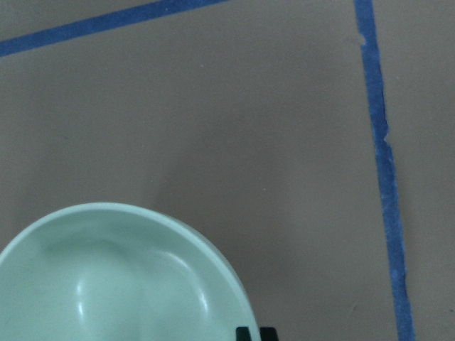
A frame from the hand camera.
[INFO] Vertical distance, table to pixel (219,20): 0 millimetres
